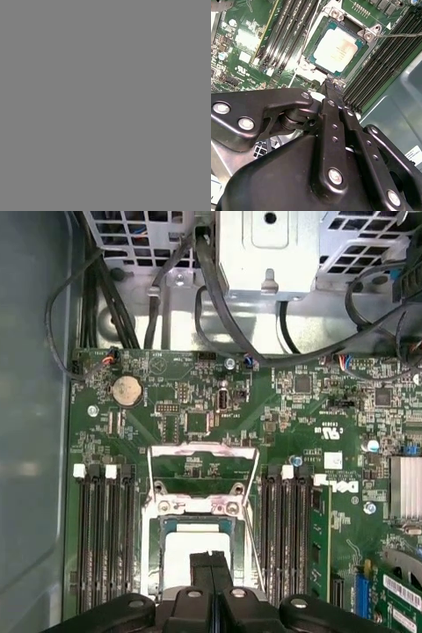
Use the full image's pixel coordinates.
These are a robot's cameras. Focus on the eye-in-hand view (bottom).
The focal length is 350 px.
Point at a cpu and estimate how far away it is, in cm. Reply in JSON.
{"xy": [178, 563], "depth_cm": 22.9}
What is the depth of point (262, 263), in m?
0.165
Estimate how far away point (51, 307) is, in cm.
20.5
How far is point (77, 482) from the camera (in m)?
0.227
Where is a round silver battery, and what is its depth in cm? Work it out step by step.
Location: (126, 391)
Edge pixels: (118, 403), (135, 378)
Size in pixels = sqrt((135 - 118)**2 + (403 - 378)**2) = 30 px
True size ~ 2.1 cm
Depth = focal length * true size / size in pixels = 350 * 2.1 / 30 = 24.5 cm
